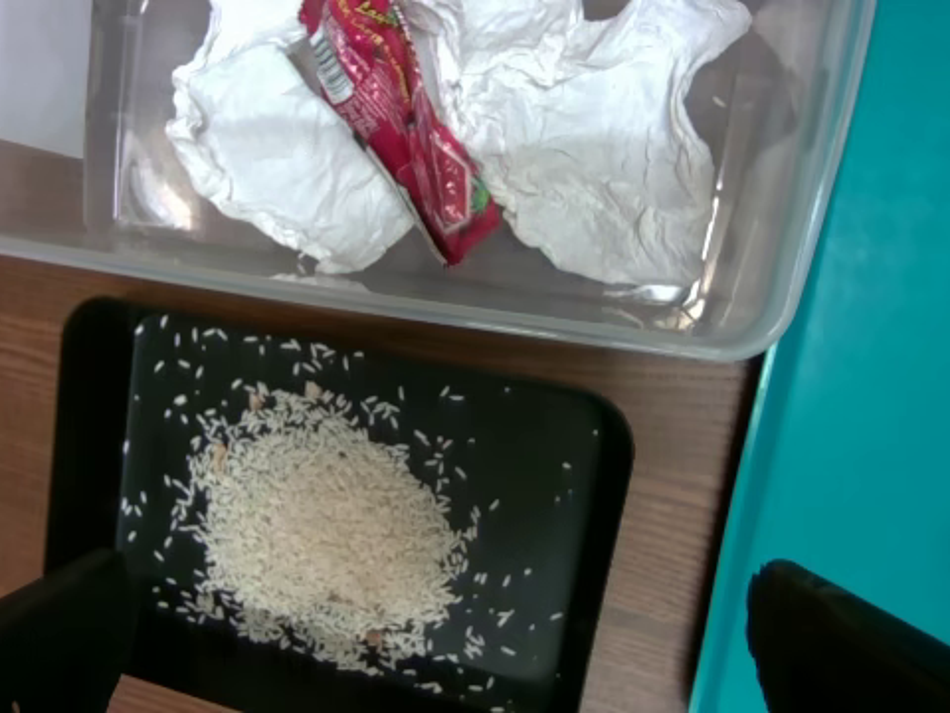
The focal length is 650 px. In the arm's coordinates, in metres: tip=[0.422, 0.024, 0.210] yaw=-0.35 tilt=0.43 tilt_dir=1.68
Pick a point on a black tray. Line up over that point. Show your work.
Black tray: pixel (537, 426)
Where the gripper would land: (532, 396)
Error right in the picture ≈ 0.002 m
Error up in the picture ≈ -0.014 m
Picture right, in the arm's axes = (cos(yaw), sin(yaw)) = (cos(-0.35), sin(-0.35)) = (0.939, -0.343)
Picture up, in the arm's axes = (-sin(yaw), cos(yaw)) = (0.343, 0.939)
Move = error right × picture right + error up × picture up = 0.002 × (0.939, -0.343) + (-0.014) × (0.343, 0.939) = (-0.003, -0.014) m
Target = tip + move = (0.422, 0.024) + (-0.003, -0.014) = (0.419, 0.010) m
Distance to move = √((-0.003)² + (-0.014)²) = 0.014 m
Already lined up (within 0.02 m)? 0.014 < 0.02, so yes
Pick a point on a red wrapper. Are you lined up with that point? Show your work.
Red wrapper: pixel (361, 46)
Where the gripper would land: (532, 396)
Error right in the picture ≈ -0.072 m
Error up in the picture ≈ 0.150 m
Picture right, in the arm's axes = (cos(yaw), sin(yaw)) = (cos(-0.35), sin(-0.35)) = (0.939, -0.343)
Picture up, in the arm's axes = (-sin(yaw), cos(yaw)) = (0.343, 0.939)
Move = error right × picture right + error up × picture up = -0.072 × (0.939, -0.343) + 0.150 × (0.343, 0.939) = (-0.016, 0.166) m
Target = tip + move = (0.422, 0.024) + (-0.016, 0.166) = (0.406, 0.190) m
Distance to move = √((-0.016)² + 0.166²) = 0.167 m
Lined up (within 0.02 m)? 0.167 ≥ 0.02, so no
